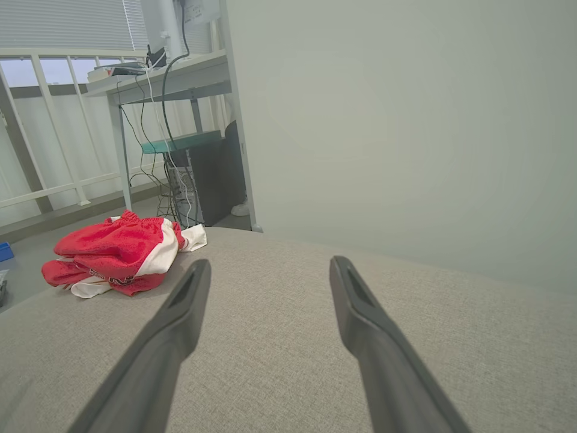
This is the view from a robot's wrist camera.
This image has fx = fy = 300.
Input: Work out how far the point at (34,94) is from the camera's viewpoint. Answer in m. No need to be exact.
Output: 1.86
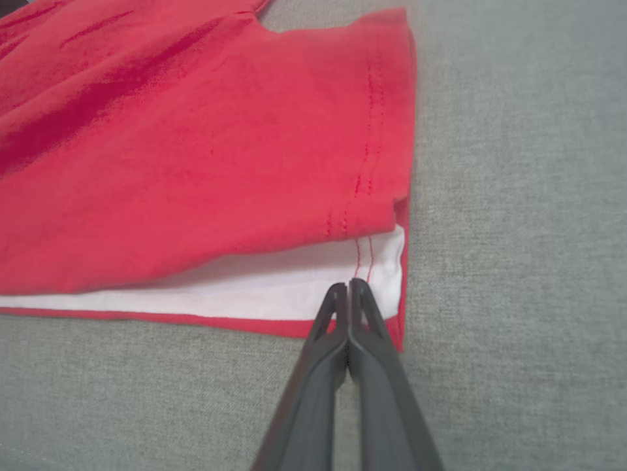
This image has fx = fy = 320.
Input: Work out how far the point at (285,80) is from the camera's viewpoint. Answer in m. No need to be exact.
Output: 0.14
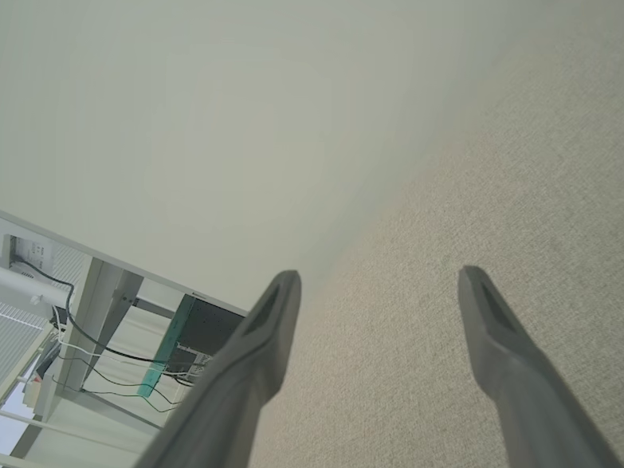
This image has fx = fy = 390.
Input: Work out how far the point at (176,4) is from the camera's viewpoint. Answer in m. No need to be exact.
Output: 0.64
